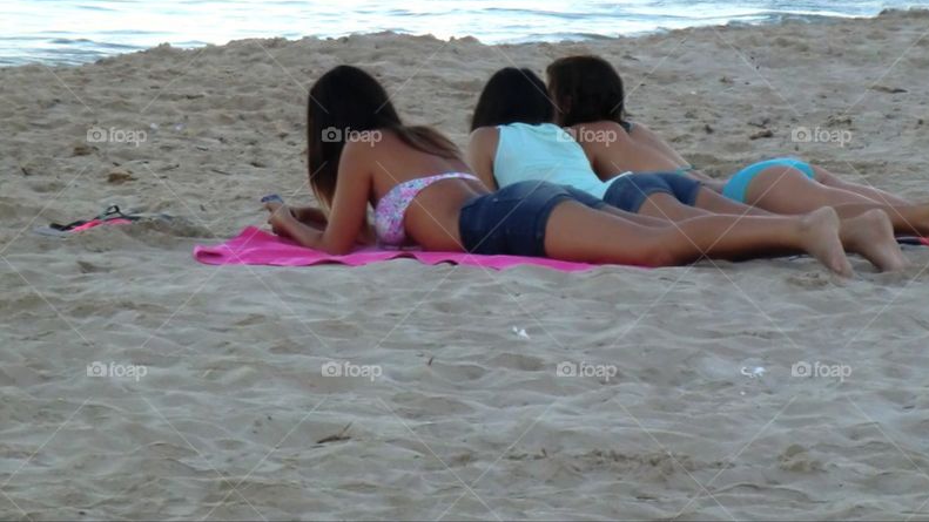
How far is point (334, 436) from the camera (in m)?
6.723
